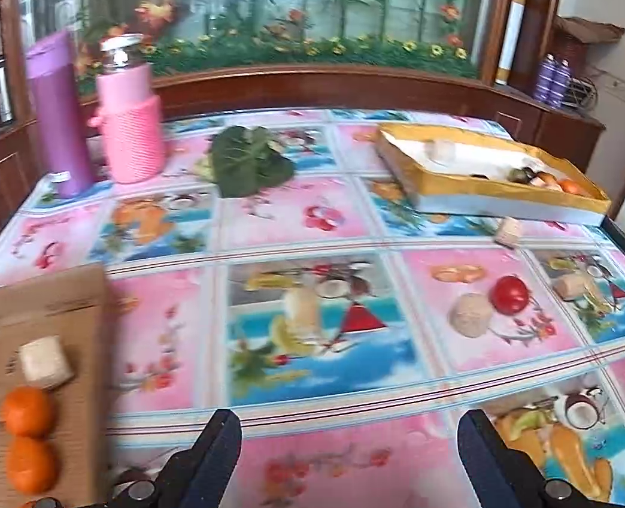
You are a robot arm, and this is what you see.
the cardboard tray at x=77, y=332 distance to camera:
23.4cm
viewer distance to the point at x=621, y=380:
20.5cm
the pink flask at x=131, y=117 depth (from camera):
37.3cm
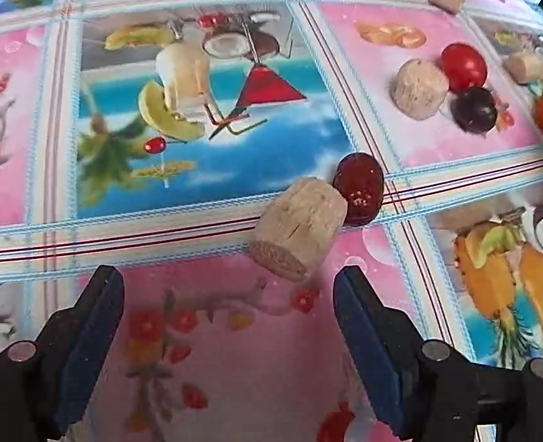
the dark red fruit at x=359, y=180 distance to camera:
14.8cm
viewer distance to the pale cylinder at x=297, y=227:
12.6cm
the point at x=477, y=109 depth (from camera):
18.5cm
